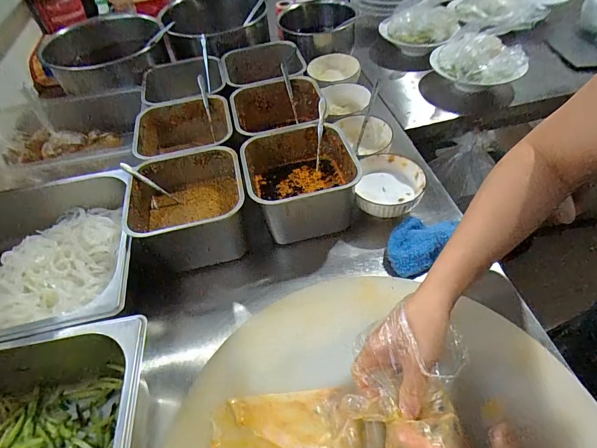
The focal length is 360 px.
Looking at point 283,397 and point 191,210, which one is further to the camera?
point 191,210

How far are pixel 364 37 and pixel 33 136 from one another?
786 millimetres

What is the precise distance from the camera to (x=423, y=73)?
33.28 inches

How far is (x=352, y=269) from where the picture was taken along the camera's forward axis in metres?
0.53

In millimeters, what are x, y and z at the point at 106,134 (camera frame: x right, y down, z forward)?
(-395, -184, 746)

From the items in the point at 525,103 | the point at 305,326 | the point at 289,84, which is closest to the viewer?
the point at 305,326

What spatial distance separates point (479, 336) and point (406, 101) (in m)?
0.52

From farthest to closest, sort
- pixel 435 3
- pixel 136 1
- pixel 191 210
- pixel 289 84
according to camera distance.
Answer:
1. pixel 136 1
2. pixel 435 3
3. pixel 289 84
4. pixel 191 210

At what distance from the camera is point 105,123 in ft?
2.72

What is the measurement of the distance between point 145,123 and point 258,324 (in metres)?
0.43

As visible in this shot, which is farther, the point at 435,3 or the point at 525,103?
the point at 435,3

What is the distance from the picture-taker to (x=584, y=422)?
1.205 feet

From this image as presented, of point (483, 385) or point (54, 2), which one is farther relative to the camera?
point (54, 2)

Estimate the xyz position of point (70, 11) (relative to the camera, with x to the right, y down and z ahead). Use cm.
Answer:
(-67.6, -63.2, 108.0)

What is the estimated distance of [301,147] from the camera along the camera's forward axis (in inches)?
23.08

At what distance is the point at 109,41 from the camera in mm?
1030

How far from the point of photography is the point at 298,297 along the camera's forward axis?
477 millimetres

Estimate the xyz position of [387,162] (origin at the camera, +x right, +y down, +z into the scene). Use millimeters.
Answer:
(149, -102, 589)

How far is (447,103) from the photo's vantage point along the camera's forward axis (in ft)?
2.75

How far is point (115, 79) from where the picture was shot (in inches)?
28.99

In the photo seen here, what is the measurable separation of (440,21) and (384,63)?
0.495 feet

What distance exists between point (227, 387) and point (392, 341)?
0.703 feet

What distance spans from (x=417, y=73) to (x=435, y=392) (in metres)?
0.74
